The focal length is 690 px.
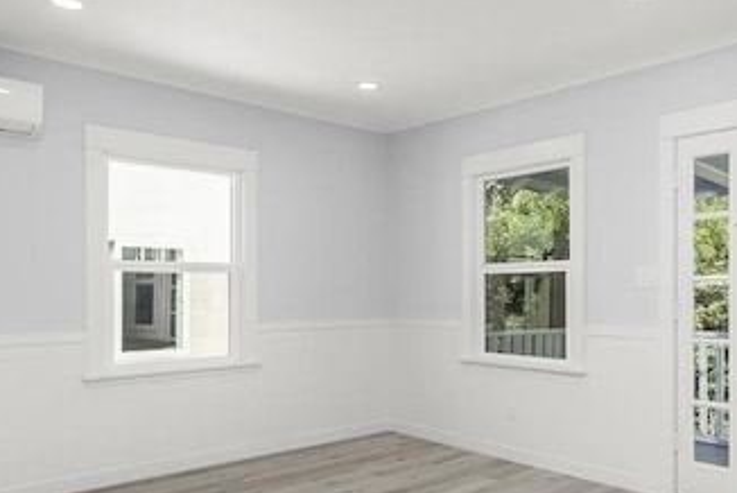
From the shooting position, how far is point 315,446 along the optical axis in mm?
5257

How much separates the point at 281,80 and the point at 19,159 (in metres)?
1.56

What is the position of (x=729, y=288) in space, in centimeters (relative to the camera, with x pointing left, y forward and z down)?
(-196, 350, 22)

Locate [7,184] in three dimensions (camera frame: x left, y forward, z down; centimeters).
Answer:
(196, 415, -33)

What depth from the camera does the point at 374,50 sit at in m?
4.00

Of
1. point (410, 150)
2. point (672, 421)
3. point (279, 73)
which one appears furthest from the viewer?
point (410, 150)

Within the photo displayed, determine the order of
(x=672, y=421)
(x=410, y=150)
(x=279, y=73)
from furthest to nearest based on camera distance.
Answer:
(x=410, y=150) → (x=279, y=73) → (x=672, y=421)

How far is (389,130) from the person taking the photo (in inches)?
232

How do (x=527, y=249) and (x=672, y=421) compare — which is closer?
(x=672, y=421)

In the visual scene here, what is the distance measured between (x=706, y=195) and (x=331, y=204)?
288 centimetres

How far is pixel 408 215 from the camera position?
573cm

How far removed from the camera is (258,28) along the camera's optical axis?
3739 millimetres

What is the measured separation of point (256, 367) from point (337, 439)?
3.05 ft

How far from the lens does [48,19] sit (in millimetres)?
3739

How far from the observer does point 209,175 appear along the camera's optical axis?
5025 mm

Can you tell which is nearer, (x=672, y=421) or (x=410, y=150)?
(x=672, y=421)

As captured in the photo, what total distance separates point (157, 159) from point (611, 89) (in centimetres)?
291

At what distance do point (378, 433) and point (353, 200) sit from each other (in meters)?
1.93

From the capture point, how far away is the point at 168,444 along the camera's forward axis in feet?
15.2

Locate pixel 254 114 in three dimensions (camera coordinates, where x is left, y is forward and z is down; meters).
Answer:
(0.78, 5.17, -0.93)

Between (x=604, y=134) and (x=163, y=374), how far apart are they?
3205 mm

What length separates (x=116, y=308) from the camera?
14.9 feet
